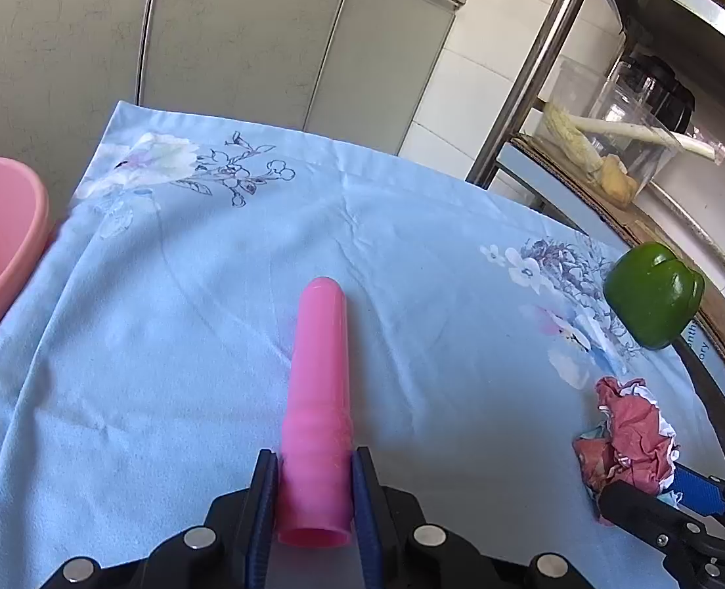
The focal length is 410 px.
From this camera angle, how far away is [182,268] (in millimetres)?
174

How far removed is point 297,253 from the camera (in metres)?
0.212

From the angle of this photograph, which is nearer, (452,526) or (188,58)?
(452,526)

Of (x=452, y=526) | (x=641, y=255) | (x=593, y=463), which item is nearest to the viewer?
(x=452, y=526)

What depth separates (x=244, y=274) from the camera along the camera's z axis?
186mm

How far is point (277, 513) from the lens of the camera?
10.0 centimetres

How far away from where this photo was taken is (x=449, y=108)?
1033 millimetres

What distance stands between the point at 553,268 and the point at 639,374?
11.6cm

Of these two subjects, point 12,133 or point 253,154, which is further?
point 12,133

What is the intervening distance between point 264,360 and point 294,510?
69mm

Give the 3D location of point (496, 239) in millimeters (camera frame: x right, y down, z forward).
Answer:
(107, -46, 311)

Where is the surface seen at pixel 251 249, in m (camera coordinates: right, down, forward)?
(-0.056, -0.024, 0.201)

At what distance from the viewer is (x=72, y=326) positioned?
12.8cm

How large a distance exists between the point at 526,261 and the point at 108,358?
296mm

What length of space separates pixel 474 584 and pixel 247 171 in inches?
9.91

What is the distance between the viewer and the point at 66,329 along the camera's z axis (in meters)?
0.126

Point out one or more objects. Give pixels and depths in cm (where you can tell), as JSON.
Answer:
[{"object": "pink plastic tube", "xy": [316, 402], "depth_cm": 12.5}, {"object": "grey cabinets", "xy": [56, 47]}, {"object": "pale blue flowered tablecloth", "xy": [161, 375], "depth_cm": 13.3}, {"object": "metal shelf rack", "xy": [535, 60], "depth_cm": 47.9}]

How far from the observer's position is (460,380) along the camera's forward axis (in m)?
0.187
